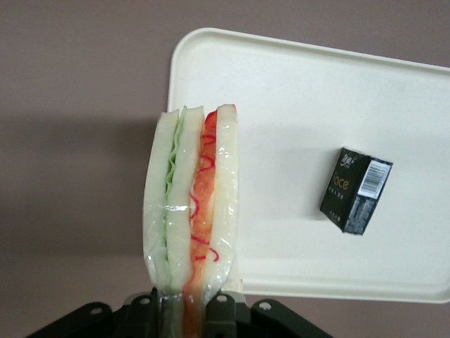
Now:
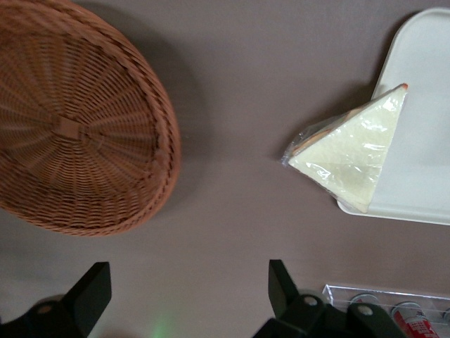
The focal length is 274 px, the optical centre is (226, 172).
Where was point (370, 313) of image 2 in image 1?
on the gripper
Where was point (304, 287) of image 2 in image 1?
out of view
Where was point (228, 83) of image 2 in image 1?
out of view
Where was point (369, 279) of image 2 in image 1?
out of view
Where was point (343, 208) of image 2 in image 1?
hidden
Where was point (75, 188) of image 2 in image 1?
out of view
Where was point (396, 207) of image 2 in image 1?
[245, 278]
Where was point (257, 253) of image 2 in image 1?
out of view
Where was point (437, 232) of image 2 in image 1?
[307, 308]
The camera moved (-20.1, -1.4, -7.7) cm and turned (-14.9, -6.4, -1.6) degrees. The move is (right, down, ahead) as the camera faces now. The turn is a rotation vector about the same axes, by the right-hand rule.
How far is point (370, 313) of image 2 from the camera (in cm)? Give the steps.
Match in image 1: it moves with the camera, so can't triangulate
Estimated depth: about 9.7 cm
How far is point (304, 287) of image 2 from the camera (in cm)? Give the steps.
Match in image 1: out of view, so can't triangulate
Estimated depth: about 50.2 cm
